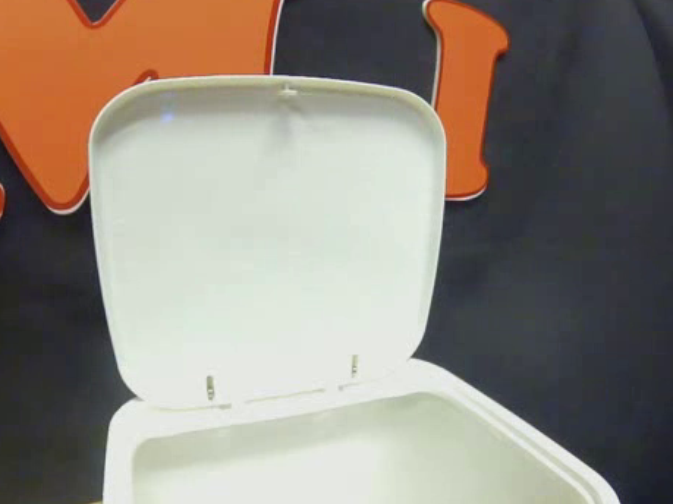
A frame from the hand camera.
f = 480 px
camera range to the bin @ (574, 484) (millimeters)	161
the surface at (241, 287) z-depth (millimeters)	227
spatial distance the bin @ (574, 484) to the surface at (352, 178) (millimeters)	196
